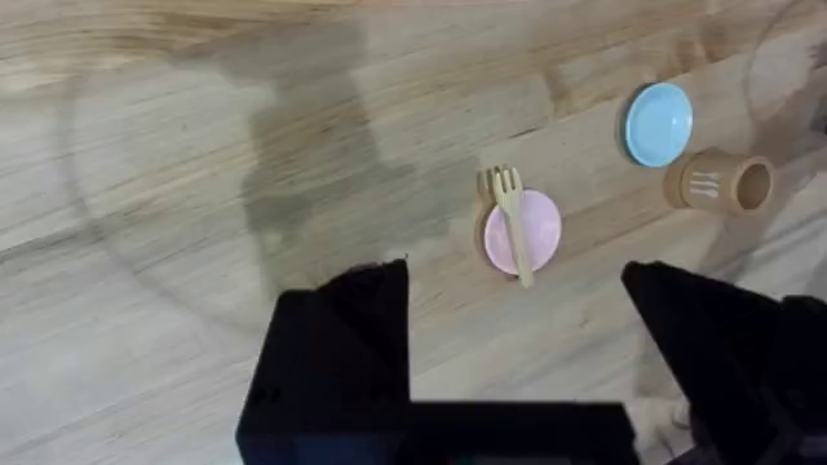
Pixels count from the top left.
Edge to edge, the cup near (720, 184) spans 2.5 in.
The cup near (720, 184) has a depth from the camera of 17.7 in.
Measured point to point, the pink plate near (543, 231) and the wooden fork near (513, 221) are 1.4 in apart.
